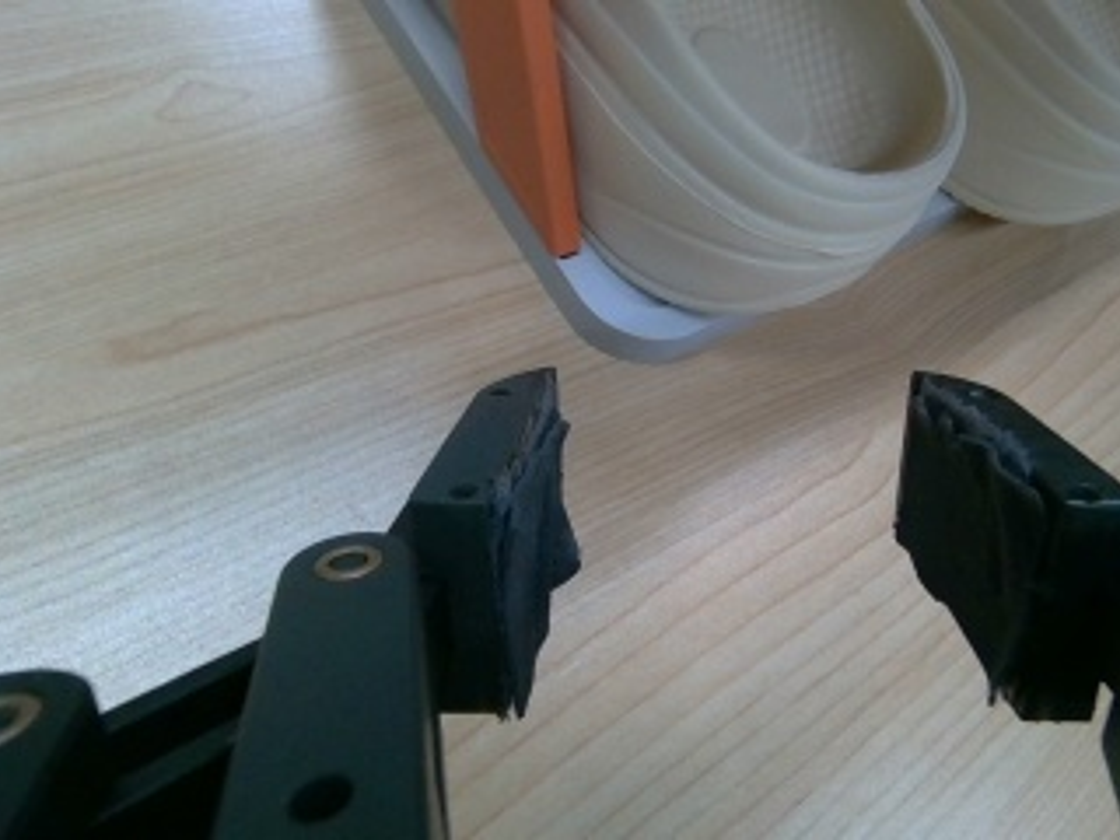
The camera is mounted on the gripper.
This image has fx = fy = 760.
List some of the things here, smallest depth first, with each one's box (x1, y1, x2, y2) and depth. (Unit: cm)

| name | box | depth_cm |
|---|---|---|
| beige rubber clog | [556, 0, 966, 312] | 14.8 |
| orange block | [455, 0, 581, 256] | 15.8 |

